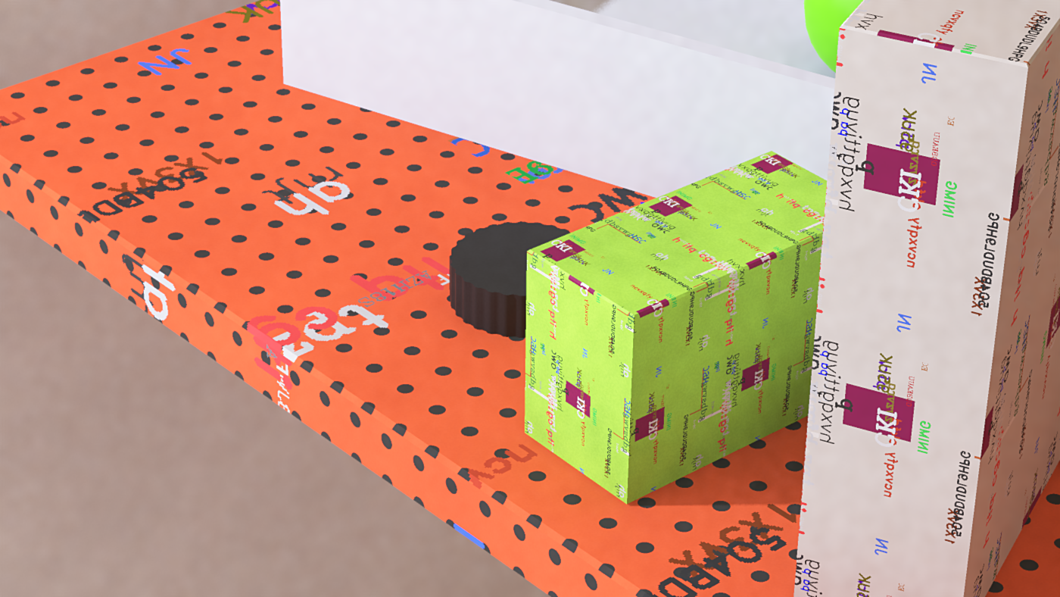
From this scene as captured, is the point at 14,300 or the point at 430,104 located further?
the point at 14,300

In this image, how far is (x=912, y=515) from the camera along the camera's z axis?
881 millimetres

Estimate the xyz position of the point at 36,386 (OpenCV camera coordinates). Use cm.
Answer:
(-27.2, 4.9, 147.6)

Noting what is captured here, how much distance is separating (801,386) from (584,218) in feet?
0.57

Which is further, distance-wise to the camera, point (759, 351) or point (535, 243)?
point (535, 243)

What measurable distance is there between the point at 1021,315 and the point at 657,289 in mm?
137

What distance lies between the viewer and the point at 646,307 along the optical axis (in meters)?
0.93

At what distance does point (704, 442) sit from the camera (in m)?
0.98

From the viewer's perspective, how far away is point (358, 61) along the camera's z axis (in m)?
1.22

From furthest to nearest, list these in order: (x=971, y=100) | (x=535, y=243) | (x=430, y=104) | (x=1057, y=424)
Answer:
1. (x=430, y=104)
2. (x=535, y=243)
3. (x=1057, y=424)
4. (x=971, y=100)

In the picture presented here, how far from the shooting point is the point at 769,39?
50.65 inches

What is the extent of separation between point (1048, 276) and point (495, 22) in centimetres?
35.1

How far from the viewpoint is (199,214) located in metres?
1.14

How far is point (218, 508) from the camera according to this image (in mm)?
1613

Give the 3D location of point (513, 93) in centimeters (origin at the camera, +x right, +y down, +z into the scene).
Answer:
(-0.7, -9.0, 117.6)

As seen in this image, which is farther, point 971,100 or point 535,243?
point 535,243

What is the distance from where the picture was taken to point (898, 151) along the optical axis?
817mm

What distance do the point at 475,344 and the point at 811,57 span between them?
29.4 cm

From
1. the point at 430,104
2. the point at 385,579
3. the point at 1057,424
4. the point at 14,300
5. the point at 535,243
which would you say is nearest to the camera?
the point at 1057,424

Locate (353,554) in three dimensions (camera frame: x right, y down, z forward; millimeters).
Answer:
(-113, 164, 1715)

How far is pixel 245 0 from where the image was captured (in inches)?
57.65

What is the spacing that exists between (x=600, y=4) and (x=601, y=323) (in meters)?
0.41

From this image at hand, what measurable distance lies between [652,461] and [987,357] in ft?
0.55
